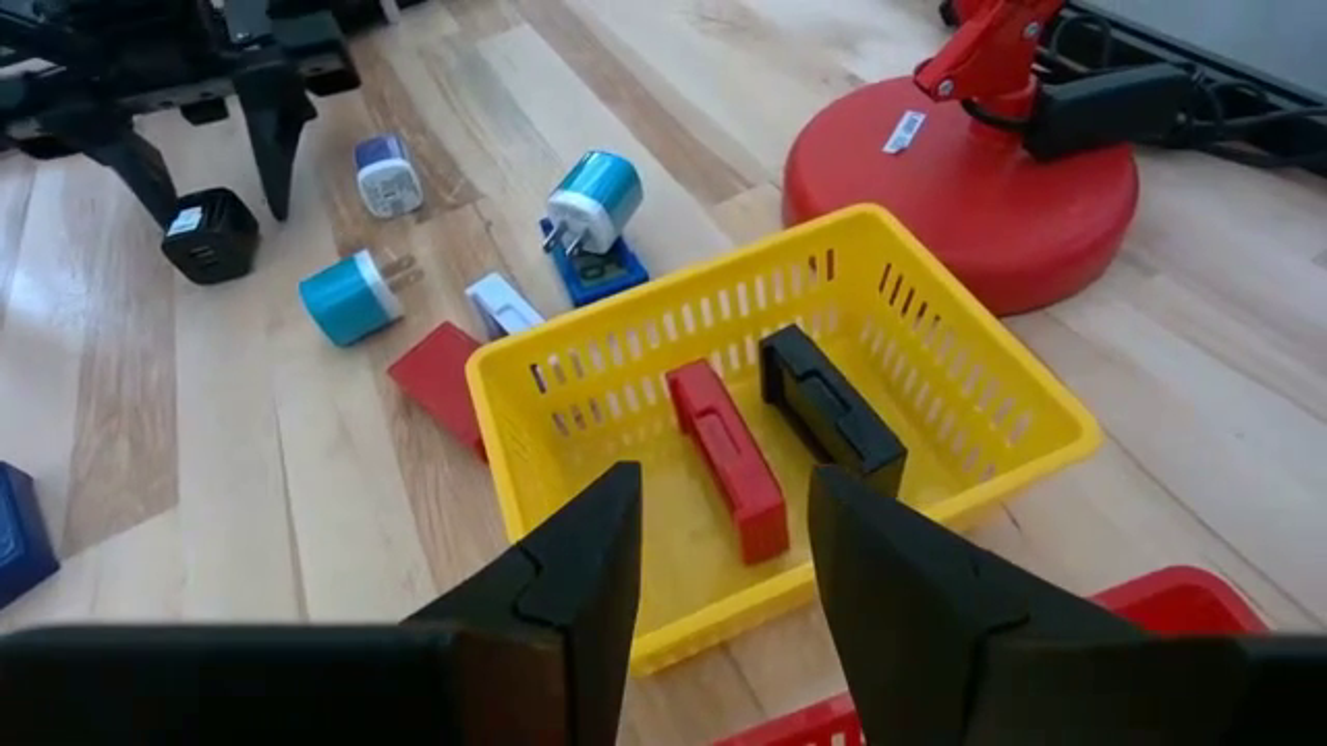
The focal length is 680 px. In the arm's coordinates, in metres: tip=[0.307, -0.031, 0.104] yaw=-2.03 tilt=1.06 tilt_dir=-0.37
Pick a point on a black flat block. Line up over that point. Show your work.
Black flat block: at (832, 415)
Going straight down, the gripper lands at: (753, 627)
Offset right in the image ≈ 0.029 m
Offset up in the image ≈ 0.071 m
Image right, in the arm's axes = (cos(yaw), sin(yaw)) = (cos(-2.03), sin(-2.03)) = (-0.443, -0.896)
Image up, in the arm's axes = (-sin(yaw), cos(yaw)) = (0.896, -0.443)
Move = offset right · image right + offset up · image up = 0.029 · (-0.443, -0.896) + 0.071 · (0.896, -0.443) = (0.051, -0.057) m
Target = tip + move = (0.307, -0.031) + (0.051, -0.057) = (0.358, -0.088) m
Distance to move = √(0.051² + (-0.057)²) = 0.076 m
Lined up before the move (within 0.02 m)? 0.076 ≥ 0.02, so no
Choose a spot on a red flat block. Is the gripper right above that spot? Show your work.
Red flat block: at (724, 456)
Going straight down, the gripper lands at: (753, 627)
Offset right in the image ≈ -0.006 m
Offset up in the image ≈ 0.059 m
Image right, in the arm's axes = (cos(yaw), sin(yaw)) = (cos(-2.03), sin(-2.03)) = (-0.443, -0.896)
Image up, in the arm's axes = (-sin(yaw), cos(yaw)) = (0.896, -0.443)
Move = offset right · image right + offset up · image up = -0.006 · (-0.443, -0.896) + 0.059 · (0.896, -0.443) = (0.056, -0.021) m
Target = tip + move = (0.307, -0.031) + (0.056, -0.021) = (0.363, -0.052) m
Distance to move = √(0.056² + (-0.021)²) = 0.060 m
Lined up (within 0.02 m)? 0.060 ≥ 0.02, so no
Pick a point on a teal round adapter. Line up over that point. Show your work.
Teal round adapter: at (596, 202)
Going straight down, the gripper lands at: (753, 627)
Offset right in the image ≈ -0.052 m
Offset up in the image ≈ 0.185 m
Image right, in the arm's axes = (cos(yaw), sin(yaw)) = (cos(-2.03), sin(-2.03)) = (-0.443, -0.896)
Image up, in the arm's axes = (-sin(yaw), cos(yaw)) = (0.896, -0.443)
Move = offset right · image right + offset up · image up = -0.052 · (-0.443, -0.896) + 0.185 · (0.896, -0.443) = (0.189, -0.035) m
Target = tip + move = (0.307, -0.031) + (0.189, -0.035) = (0.496, -0.066) m
Distance to move = √(0.189² + (-0.035)²) = 0.192 m
Lined up before the move (within 0.02 m)? 0.192 ≥ 0.02, so no
